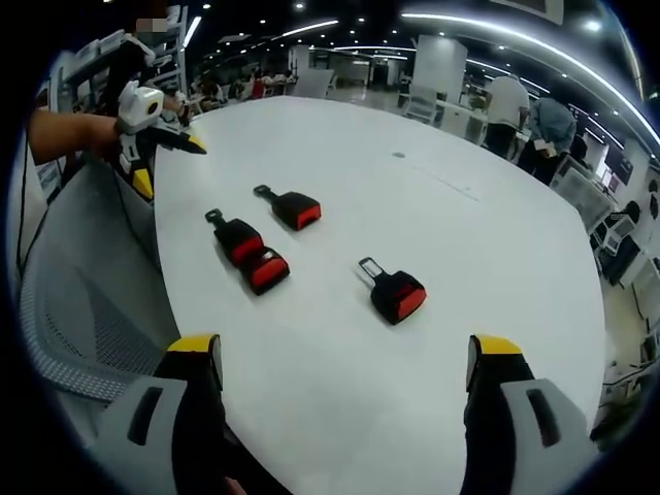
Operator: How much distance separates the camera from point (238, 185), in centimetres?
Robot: 45.1 centimetres
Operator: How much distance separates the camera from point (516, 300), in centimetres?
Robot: 26.5 centimetres
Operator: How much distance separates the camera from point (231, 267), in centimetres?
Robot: 28.2 centimetres
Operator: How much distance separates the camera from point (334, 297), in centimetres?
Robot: 26.2 centimetres
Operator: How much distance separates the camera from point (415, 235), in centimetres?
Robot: 36.0 centimetres
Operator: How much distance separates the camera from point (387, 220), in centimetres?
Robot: 38.6 centimetres
